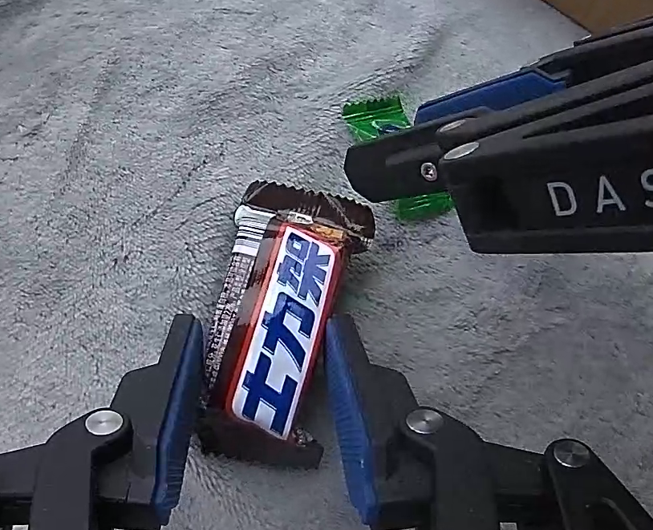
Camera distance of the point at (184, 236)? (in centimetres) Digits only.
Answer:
14.5
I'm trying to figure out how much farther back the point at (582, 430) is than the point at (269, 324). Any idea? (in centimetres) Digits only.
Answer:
2.0
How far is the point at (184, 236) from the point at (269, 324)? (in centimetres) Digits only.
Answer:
4.5
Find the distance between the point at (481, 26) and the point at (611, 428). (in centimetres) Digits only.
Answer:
18.1
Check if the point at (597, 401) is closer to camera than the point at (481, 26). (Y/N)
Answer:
Y
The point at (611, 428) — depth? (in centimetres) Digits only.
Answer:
14.1
